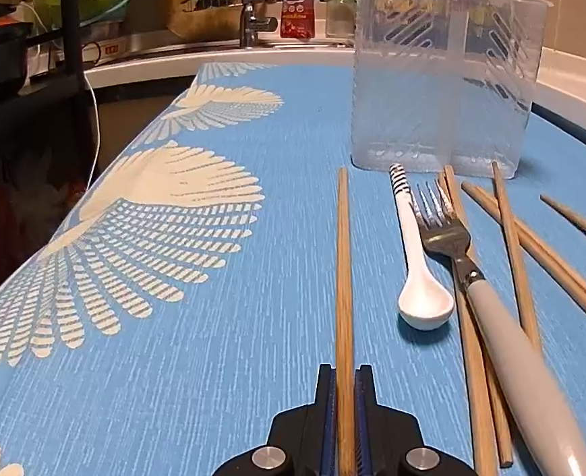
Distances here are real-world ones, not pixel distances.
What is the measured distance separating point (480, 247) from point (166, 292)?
16.6 centimetres

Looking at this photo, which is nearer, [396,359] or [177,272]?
[396,359]

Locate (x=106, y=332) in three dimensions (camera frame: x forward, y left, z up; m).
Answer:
(0.164, 0.082, -0.039)

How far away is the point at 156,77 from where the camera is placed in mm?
727

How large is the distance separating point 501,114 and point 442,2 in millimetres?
101

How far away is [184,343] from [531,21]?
31.4 centimetres

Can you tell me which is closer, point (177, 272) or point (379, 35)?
point (177, 272)

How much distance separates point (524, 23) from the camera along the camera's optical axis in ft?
0.81

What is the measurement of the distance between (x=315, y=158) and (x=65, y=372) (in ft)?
0.82

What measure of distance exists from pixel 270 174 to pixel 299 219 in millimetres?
73

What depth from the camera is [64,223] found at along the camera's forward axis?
0.956ft

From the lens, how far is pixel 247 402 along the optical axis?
0.439ft

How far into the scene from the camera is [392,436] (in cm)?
8.4

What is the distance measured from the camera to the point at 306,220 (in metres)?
0.24

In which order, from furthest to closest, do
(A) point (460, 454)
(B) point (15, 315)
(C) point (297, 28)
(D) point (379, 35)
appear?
1. (C) point (297, 28)
2. (D) point (379, 35)
3. (B) point (15, 315)
4. (A) point (460, 454)

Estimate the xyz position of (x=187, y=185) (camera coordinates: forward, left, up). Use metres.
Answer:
(0.291, 0.077, 0.038)

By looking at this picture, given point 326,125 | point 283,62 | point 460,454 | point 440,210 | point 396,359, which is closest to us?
point 460,454

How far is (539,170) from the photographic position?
0.33 m

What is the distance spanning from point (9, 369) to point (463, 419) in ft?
0.59

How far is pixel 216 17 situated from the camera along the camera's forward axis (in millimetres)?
1089

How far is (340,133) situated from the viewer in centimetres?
39.4

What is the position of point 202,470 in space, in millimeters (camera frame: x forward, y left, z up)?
(110, 29, -69)

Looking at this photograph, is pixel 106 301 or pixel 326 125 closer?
pixel 106 301
